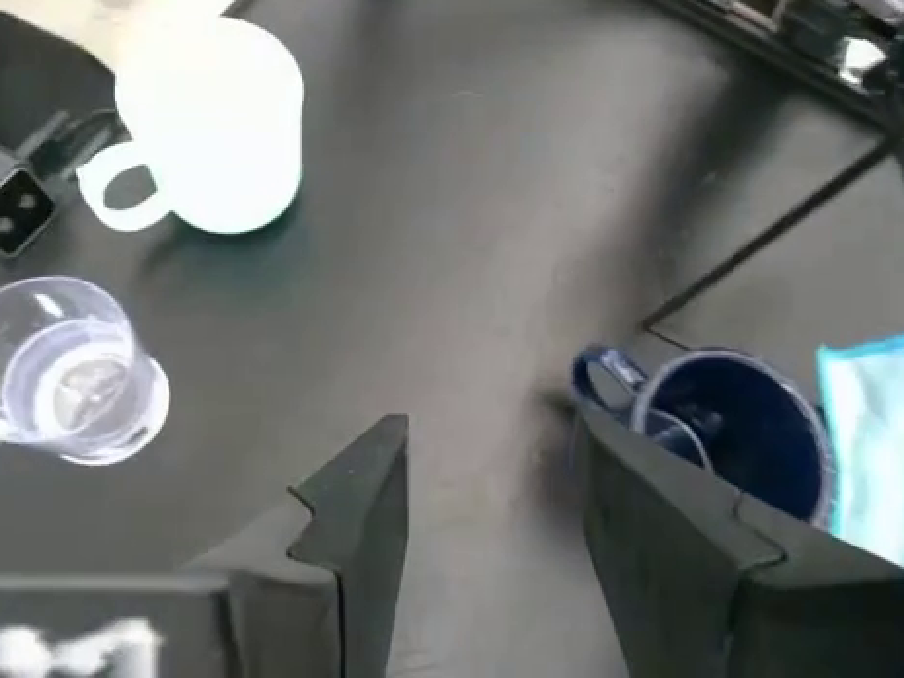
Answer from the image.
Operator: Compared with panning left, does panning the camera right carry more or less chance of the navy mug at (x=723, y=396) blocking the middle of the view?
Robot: more
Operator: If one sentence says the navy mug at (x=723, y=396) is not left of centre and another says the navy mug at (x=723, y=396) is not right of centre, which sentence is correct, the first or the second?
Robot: the first
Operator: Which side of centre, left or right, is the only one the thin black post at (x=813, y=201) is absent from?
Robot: left
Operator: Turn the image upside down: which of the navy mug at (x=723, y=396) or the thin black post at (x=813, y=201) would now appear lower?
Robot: the thin black post
